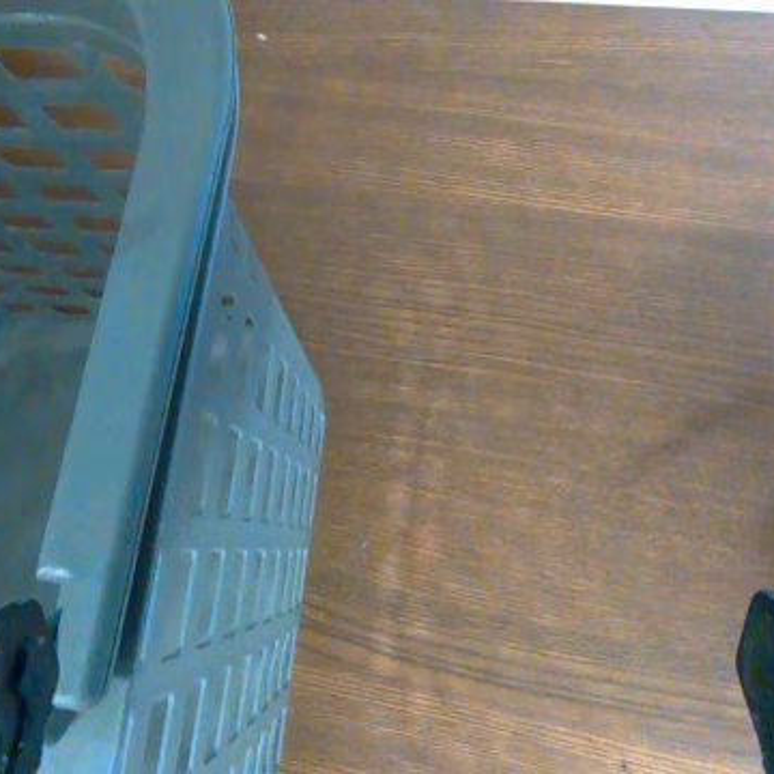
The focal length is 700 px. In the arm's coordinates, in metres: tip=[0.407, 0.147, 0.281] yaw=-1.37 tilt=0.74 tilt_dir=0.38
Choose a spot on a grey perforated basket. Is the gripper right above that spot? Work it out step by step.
Grey perforated basket: pixel (145, 323)
Spot straight below the gripper: (489, 595)
Gap right in the picture ≈ -0.046 m
Gap up in the picture ≈ 0.050 m
Picture right, in the arm's axes = (cos(yaw), sin(yaw)) = (cos(-1.37), sin(-1.37)) = (0.199, -0.980)
Picture up, in the arm's axes = (-sin(yaw), cos(yaw)) = (0.980, 0.199)
Move = gap right × picture right + gap up × picture up = -0.046 × (0.199, -0.980) + 0.050 × (0.980, 0.199) = (0.040, 0.055) m
Goal = tip + move = (0.407, 0.147) + (0.040, 0.055) = (0.447, 0.202) m
Distance to move = √(0.040² + 0.055²) = 0.068 m
Lined up (within 0.02 m)? 0.068 ≥ 0.02, so no
